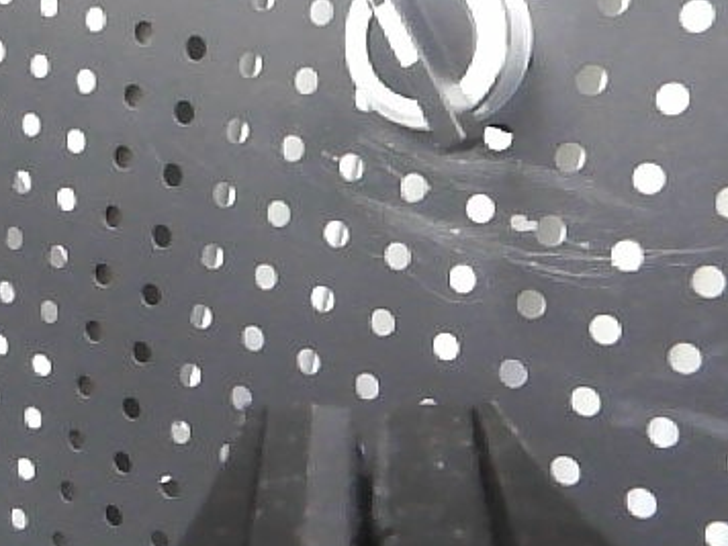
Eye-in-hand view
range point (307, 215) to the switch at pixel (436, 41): 6 centimetres
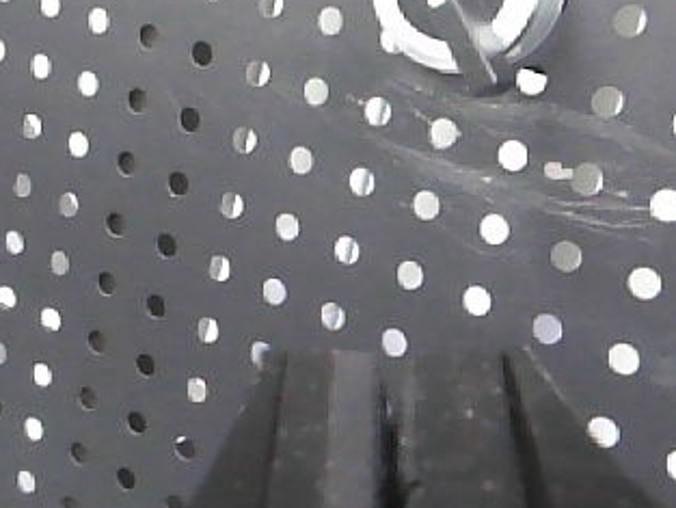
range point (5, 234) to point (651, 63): 18 centimetres
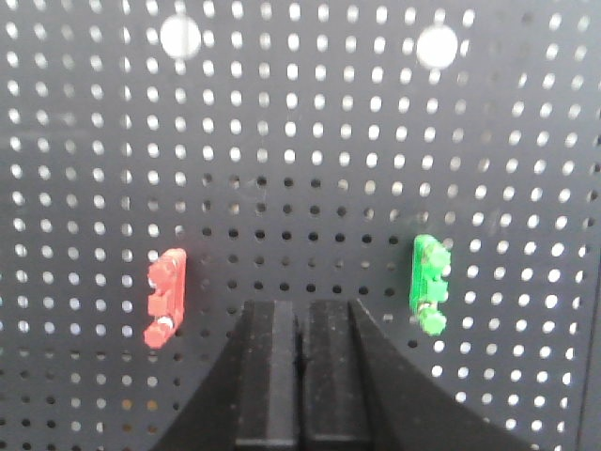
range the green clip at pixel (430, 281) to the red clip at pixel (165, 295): 15 centimetres
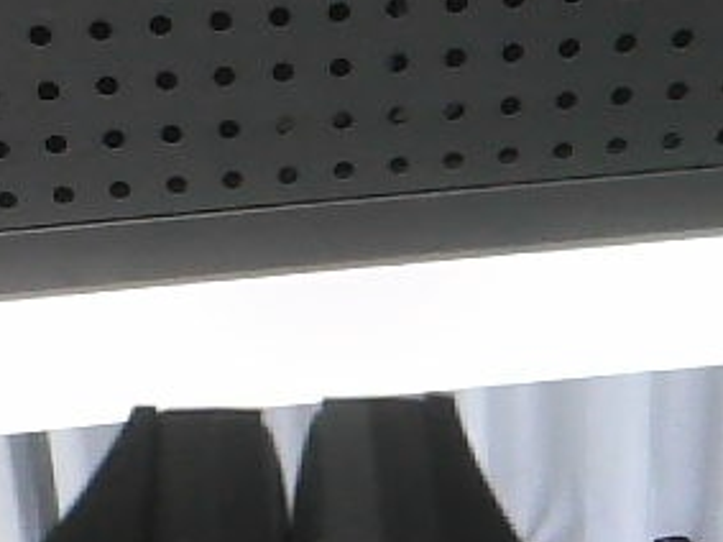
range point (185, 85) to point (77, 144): 3 centimetres
